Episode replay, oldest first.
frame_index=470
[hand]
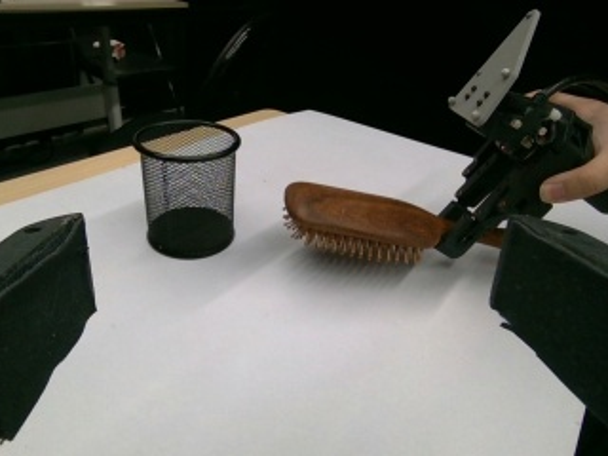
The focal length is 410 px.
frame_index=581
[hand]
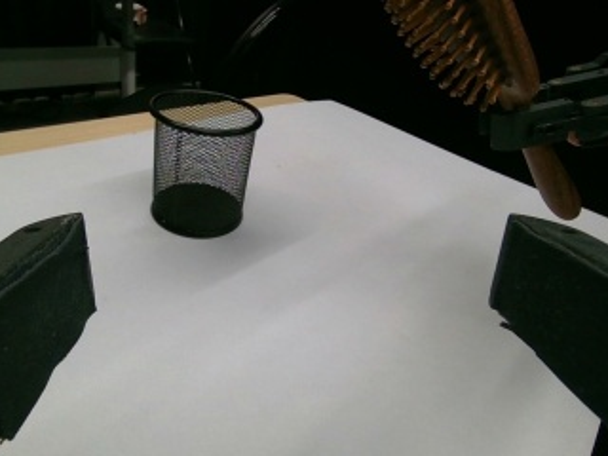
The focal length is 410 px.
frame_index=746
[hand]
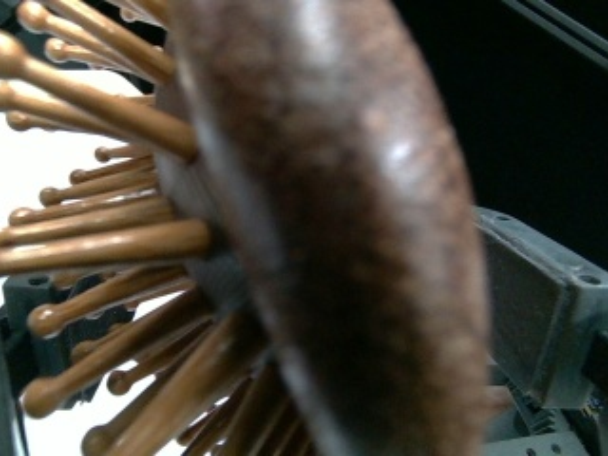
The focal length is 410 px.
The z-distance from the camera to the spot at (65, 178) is 14.5in.
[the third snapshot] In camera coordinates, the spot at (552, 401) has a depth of 3.2in.
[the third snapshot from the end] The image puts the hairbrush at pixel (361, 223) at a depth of 13.5in.
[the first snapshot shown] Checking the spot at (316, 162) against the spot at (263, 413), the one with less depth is the spot at (263, 413).
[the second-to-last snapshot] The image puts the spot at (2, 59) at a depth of 54.5in.
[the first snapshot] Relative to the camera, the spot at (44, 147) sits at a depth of 79.2in.
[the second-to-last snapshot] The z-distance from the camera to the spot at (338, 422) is 9.3in.
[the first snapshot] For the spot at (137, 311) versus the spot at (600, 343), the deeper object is the spot at (137, 311).
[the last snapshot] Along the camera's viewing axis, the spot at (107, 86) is 21.4in out.
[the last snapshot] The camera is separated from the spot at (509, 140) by 33.9in.
